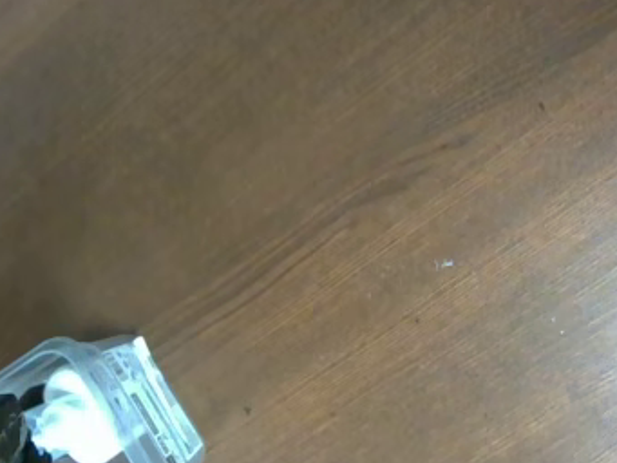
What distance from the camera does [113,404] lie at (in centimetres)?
36.4

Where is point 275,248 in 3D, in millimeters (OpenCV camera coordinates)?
(-23, 12, 428)

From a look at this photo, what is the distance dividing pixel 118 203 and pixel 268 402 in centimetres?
18.8

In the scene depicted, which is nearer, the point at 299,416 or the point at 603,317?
the point at 603,317

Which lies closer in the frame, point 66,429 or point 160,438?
point 66,429

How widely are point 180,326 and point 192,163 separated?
0.122m

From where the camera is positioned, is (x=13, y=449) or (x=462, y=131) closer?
(x=13, y=449)

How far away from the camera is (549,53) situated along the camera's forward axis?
15.41 inches

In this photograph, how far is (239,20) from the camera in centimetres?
43.2

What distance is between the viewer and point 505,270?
1.305 ft

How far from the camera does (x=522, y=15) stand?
15.53 inches

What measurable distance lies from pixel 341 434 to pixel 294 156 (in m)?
0.201

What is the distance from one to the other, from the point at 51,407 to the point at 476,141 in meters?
0.316

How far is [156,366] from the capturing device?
1.416 ft

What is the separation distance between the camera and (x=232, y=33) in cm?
43.3

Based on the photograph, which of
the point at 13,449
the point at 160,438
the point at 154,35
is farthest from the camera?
the point at 154,35

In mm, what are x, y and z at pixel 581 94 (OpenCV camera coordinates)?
(183, -91, 388)

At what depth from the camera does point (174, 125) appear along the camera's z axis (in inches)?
17.39

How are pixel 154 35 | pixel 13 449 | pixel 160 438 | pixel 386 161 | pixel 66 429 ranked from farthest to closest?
pixel 154 35 > pixel 386 161 > pixel 160 438 > pixel 66 429 > pixel 13 449

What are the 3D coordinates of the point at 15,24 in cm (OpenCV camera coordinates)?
(-23.7, -16.8, 46.7)

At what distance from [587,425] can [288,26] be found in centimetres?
34.4

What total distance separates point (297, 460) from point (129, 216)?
0.219m

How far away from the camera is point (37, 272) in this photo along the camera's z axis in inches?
18.26
